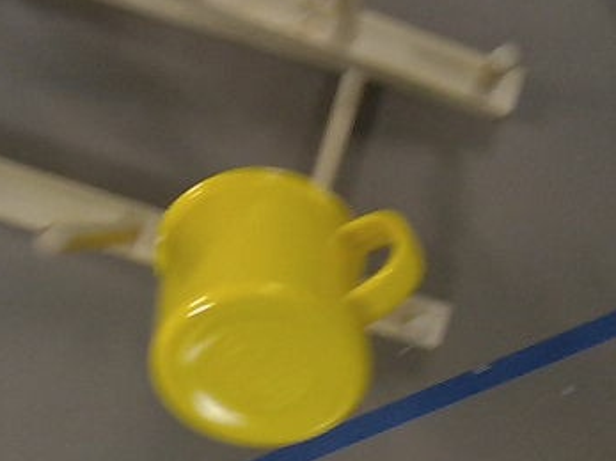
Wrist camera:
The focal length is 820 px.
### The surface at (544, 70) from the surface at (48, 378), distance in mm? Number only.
247

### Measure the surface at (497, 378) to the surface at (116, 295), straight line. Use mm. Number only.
165

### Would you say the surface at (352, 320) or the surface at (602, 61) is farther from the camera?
surface at (602, 61)

